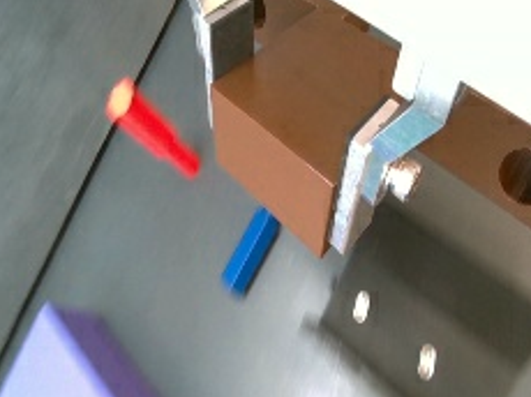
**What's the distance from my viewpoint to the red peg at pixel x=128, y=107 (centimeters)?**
around 25.6 cm

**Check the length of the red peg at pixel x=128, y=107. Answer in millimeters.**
around 96 mm

